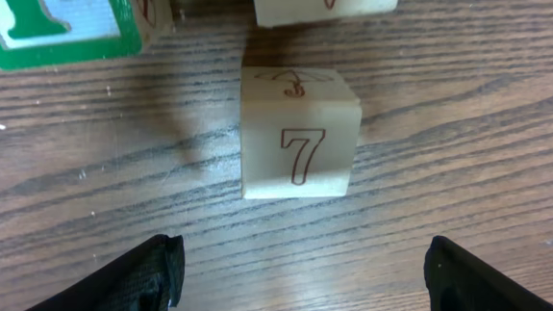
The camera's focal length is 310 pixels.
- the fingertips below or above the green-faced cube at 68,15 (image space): below
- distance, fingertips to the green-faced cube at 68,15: 3.2 in
